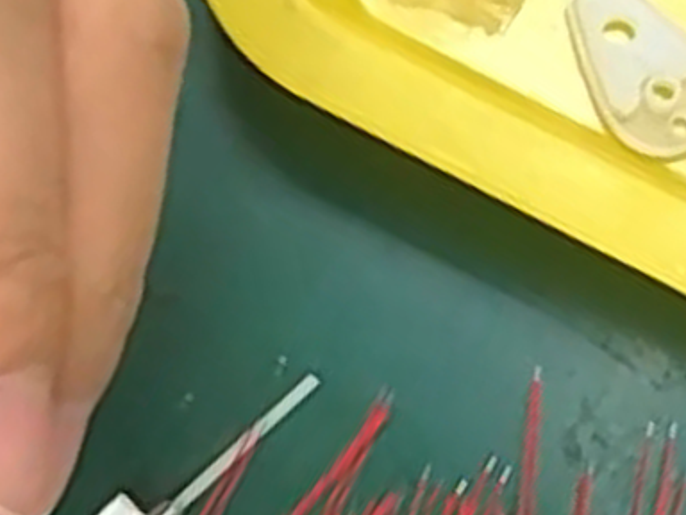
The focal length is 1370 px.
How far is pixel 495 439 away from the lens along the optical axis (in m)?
0.240

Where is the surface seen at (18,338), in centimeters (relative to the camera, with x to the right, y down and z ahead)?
(-2.6, 0.7, 11.7)

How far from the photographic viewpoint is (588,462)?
0.240 meters

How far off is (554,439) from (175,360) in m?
0.069

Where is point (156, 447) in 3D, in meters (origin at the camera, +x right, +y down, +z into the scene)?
(-0.032, 0.033, 0.246)

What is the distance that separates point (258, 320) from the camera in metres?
0.249

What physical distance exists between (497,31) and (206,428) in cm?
8.9

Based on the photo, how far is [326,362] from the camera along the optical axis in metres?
0.247

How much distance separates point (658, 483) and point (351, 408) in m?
0.056

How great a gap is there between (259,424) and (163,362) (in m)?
0.021

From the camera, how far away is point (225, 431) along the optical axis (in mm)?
245

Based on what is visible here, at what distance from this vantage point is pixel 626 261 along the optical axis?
0.216 m

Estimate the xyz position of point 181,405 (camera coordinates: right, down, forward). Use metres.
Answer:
(-0.028, 0.026, 0.248)

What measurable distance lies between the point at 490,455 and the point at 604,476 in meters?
0.021

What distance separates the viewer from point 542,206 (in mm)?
218

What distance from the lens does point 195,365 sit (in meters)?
0.249

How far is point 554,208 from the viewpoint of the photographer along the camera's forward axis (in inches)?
8.56
